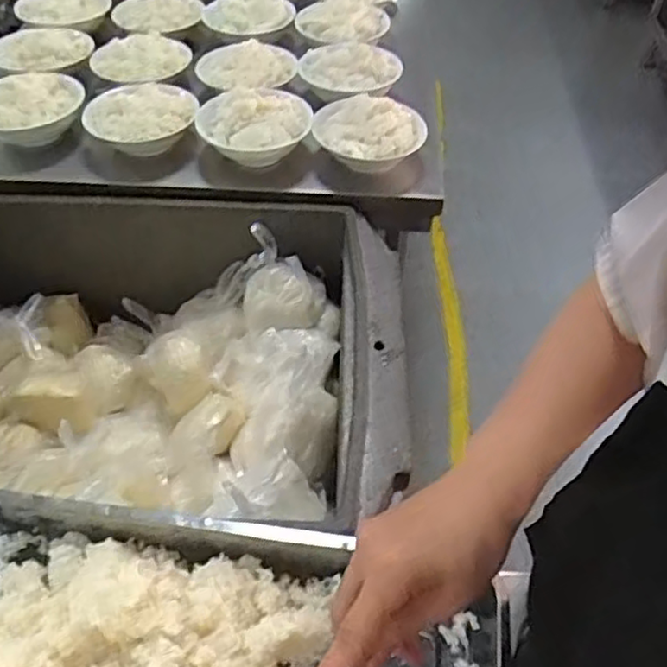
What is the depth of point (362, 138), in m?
1.004
